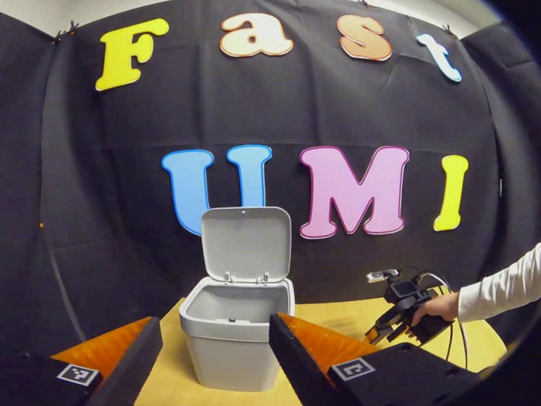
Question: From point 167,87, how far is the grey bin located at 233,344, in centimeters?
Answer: 80 centimeters.

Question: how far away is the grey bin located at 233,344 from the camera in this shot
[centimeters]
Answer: 39 centimeters.

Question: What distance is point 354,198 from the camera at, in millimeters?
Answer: 728 millimeters.

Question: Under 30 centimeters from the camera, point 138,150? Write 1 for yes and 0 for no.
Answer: 0

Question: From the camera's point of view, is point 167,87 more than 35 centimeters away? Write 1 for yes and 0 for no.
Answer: 1

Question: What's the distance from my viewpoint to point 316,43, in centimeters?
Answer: 62 centimeters.

